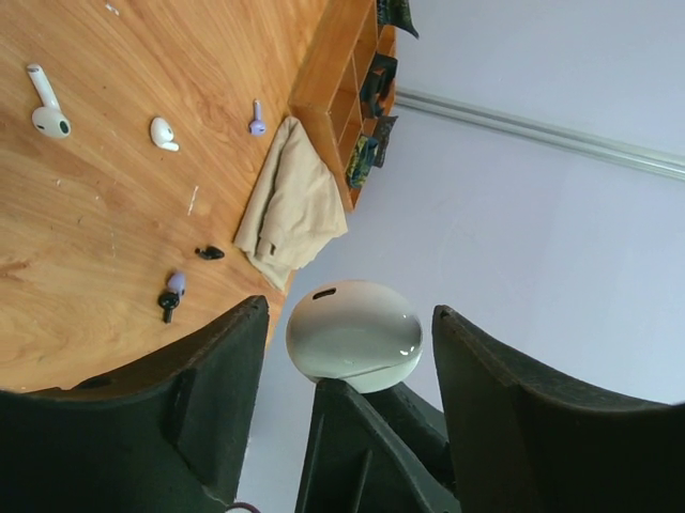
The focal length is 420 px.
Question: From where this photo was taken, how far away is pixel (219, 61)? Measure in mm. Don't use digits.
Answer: Three hundred thirty millimetres.

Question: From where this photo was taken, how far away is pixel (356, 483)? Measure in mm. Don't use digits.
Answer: One hundred sixty-six millimetres.

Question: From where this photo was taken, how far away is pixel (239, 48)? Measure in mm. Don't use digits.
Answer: Three hundred fifty-two millimetres.

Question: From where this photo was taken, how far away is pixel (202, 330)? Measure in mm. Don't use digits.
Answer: One hundred twelve millimetres.

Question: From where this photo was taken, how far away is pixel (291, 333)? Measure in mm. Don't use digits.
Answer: One hundred forty-six millimetres.

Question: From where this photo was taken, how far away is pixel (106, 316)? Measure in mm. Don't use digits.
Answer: Two hundred ninety-three millimetres.

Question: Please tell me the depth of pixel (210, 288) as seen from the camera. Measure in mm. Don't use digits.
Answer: Four hundred thirty-four millimetres.

